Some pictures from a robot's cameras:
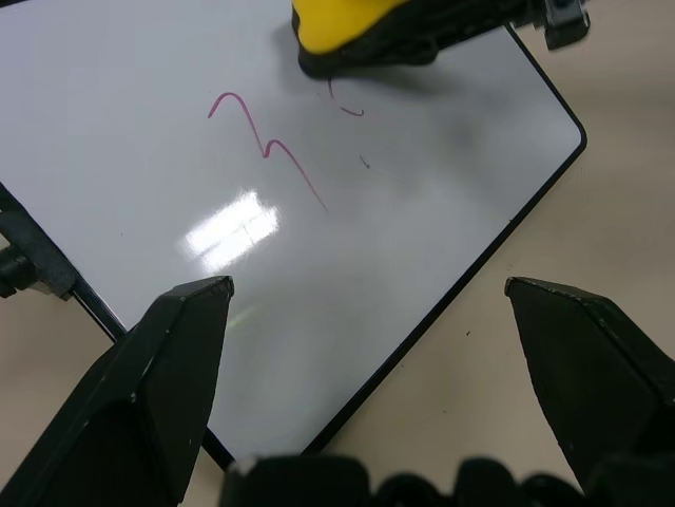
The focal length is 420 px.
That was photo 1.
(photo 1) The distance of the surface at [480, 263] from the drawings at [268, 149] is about 11.5 cm.
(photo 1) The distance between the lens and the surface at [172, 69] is 16.7 cm.
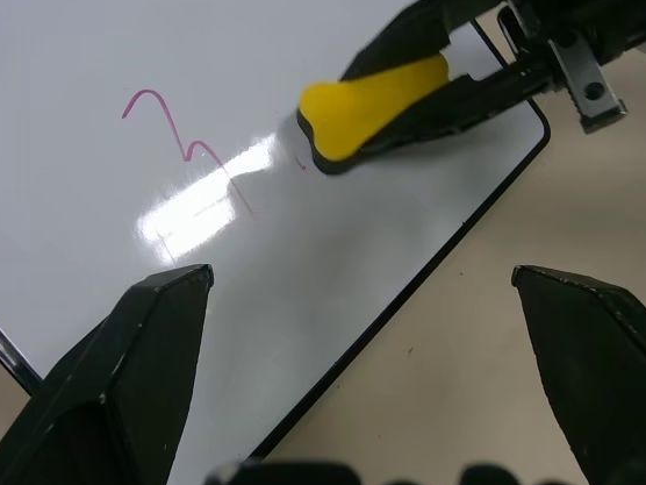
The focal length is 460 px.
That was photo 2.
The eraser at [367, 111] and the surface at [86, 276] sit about 12.2 cm from each other.
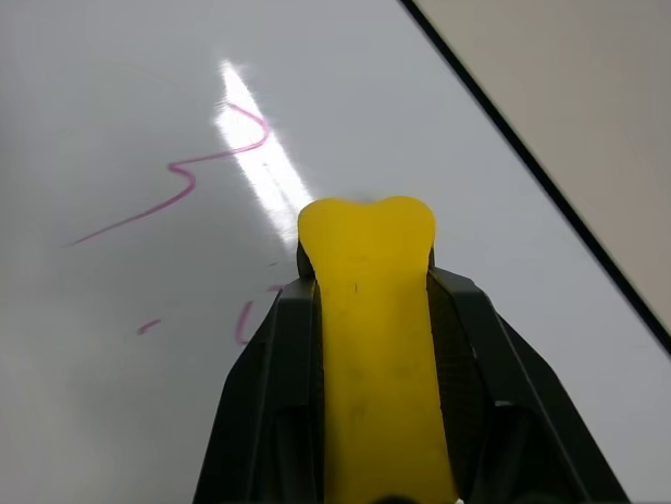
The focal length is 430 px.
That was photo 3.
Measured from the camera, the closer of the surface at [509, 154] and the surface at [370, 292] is the surface at [370, 292].
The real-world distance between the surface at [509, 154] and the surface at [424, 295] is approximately 7.8 cm.
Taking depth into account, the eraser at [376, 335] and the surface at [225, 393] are 3.4 cm apart.
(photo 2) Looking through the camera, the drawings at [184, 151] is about 17.6 cm away.
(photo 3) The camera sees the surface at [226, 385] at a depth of 6.6 cm.
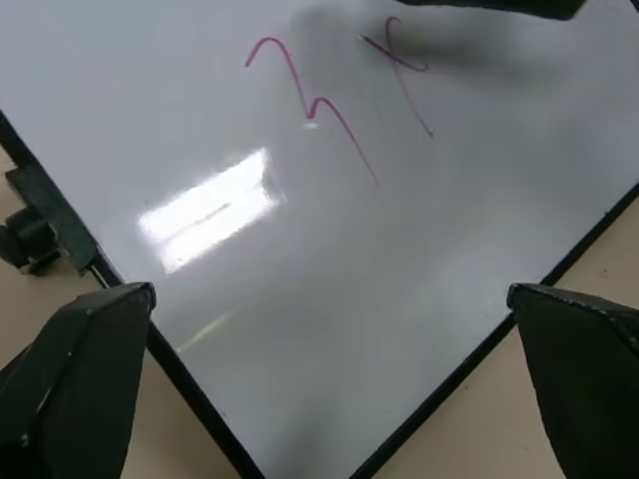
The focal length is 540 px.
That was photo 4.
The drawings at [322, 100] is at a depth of 18.8 cm.
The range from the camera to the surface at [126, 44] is 16.5 cm.
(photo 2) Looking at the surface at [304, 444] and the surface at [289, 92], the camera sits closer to the surface at [304, 444].
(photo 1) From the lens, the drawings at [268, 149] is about 17.5 cm away.
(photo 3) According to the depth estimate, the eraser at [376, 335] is 8.8 cm from the camera.
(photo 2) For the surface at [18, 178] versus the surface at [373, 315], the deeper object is the surface at [373, 315].
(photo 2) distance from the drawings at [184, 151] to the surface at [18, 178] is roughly 5.6 cm
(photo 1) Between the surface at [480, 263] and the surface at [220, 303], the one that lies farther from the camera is the surface at [480, 263].
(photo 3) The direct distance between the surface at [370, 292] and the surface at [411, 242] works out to 1.7 cm.
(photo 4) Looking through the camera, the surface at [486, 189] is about 20.8 cm away.
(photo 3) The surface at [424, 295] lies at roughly 9.3 cm from the camera.
